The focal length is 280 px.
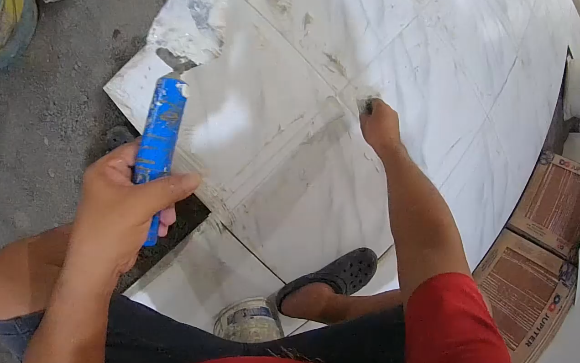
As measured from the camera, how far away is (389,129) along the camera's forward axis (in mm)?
495

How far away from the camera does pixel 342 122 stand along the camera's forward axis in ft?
2.144

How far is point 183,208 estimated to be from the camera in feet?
2.024

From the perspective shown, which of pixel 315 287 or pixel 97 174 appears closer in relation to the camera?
pixel 97 174

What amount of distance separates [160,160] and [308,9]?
0.572 m

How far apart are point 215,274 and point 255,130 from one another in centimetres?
35.8

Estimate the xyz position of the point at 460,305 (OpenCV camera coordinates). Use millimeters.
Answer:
(179, 129, 232)

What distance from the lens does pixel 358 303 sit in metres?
0.500

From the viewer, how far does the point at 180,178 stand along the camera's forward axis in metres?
0.222

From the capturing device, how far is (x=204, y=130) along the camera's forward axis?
0.595 metres

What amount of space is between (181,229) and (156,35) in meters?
0.476

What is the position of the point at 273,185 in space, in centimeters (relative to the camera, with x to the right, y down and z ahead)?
(-3.8, 0.8, 64.2)

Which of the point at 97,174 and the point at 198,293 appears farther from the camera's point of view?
the point at 198,293

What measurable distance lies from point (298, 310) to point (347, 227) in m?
0.235

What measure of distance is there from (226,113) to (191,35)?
34.5 centimetres

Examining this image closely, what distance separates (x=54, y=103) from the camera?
0.524 metres

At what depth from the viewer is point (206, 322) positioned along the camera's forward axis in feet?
2.134

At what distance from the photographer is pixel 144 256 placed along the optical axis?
2.062 ft

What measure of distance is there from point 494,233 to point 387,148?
28.92 inches

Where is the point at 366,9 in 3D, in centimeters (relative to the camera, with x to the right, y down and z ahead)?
(21.9, -44.0, 62.6)
